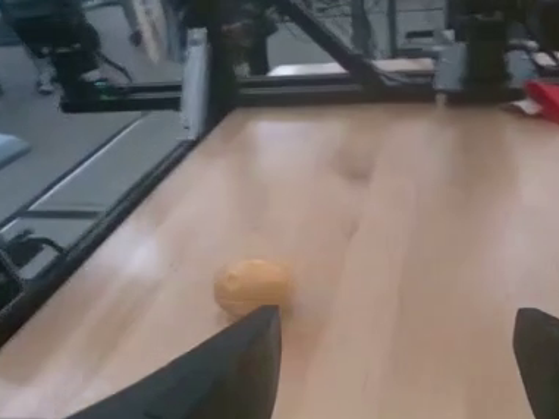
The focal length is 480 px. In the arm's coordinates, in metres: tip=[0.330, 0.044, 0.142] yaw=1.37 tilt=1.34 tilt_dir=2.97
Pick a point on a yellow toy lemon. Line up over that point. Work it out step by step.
Yellow toy lemon: at (253, 280)
Where the gripper would land: below the picture
Offset right in the picture ≈ -0.089 m
Offset up in the picture ≈ 0.181 m
Picture right, in the arm's axes = (cos(yaw), sin(yaw)) = (cos(1.37), sin(1.37)) = (0.199, 0.980)
Picture up, in the arm's axes = (-sin(yaw), cos(yaw)) = (-0.980, 0.199)
Move = offset right × picture right + offset up × picture up = -0.089 × (0.199, 0.980) + 0.181 × (-0.980, 0.199) = (-0.195, -0.051) m
Goal = tip + move = (0.330, 0.044) + (-0.195, -0.051) = (0.135, -0.007) m
Distance to move = √((-0.195)² + (-0.051)²) = 0.202 m
Lined up before moving (within 0.02 m)? 0.202 ≥ 0.02, so no
